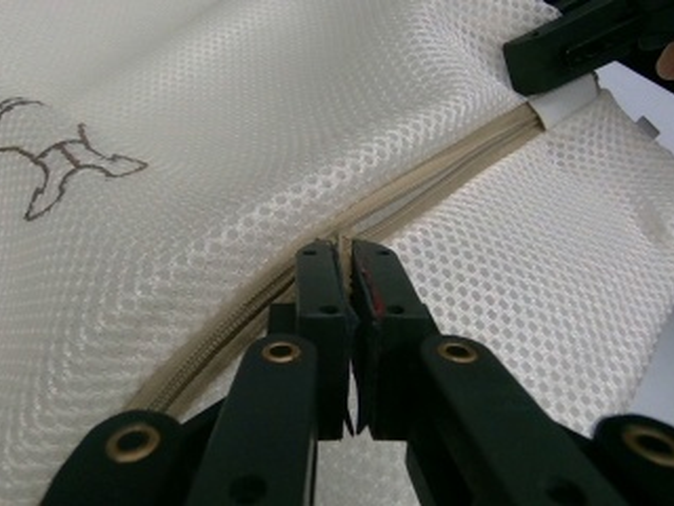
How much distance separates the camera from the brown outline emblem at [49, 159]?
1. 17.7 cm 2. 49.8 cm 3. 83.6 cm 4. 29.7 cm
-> 1. 17.7 cm
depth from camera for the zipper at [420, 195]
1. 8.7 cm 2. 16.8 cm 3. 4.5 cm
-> 2. 16.8 cm
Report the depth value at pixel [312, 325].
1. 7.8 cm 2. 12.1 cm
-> 1. 7.8 cm
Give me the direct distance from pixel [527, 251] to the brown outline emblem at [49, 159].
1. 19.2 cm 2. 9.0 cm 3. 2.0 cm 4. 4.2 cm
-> 1. 19.2 cm
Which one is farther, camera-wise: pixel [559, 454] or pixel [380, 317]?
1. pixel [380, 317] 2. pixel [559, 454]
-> 1. pixel [380, 317]
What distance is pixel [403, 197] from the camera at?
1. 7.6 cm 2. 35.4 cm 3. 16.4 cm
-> 3. 16.4 cm
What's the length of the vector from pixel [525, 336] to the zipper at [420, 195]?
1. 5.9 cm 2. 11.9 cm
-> 1. 5.9 cm
